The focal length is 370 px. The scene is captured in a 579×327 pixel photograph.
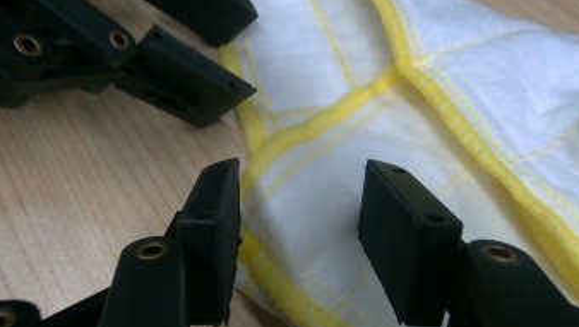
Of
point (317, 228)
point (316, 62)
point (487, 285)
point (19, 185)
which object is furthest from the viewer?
point (316, 62)

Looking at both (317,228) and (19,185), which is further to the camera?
(19,185)

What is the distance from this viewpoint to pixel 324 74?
15.3 centimetres

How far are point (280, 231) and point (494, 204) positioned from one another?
5.9 centimetres

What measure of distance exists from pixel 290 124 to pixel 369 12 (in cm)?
7.1

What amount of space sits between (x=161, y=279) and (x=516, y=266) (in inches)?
2.30

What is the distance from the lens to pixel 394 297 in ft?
0.25

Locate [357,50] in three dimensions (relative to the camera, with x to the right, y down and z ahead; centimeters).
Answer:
(2.8, -4.8, 16.2)

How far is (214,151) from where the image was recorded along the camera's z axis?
0.13 meters

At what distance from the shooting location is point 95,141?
0.13 metres

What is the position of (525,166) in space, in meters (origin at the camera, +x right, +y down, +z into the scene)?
(0.074, 0.001, 0.122)

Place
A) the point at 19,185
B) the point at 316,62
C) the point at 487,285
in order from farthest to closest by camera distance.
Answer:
the point at 316,62
the point at 19,185
the point at 487,285

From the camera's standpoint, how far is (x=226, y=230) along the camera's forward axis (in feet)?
0.24

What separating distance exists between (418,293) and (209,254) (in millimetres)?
40

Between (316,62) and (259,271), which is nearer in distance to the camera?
(259,271)

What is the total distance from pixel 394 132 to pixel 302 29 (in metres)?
0.07

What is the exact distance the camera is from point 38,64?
0.08 metres

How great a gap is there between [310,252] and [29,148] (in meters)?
0.11

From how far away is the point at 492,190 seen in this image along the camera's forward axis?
0.353 ft

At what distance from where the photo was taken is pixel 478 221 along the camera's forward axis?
10.2 cm

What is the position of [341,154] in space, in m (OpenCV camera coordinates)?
(0.014, -0.002, 0.106)

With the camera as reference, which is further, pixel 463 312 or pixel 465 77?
pixel 465 77

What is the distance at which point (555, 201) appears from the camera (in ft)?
0.34
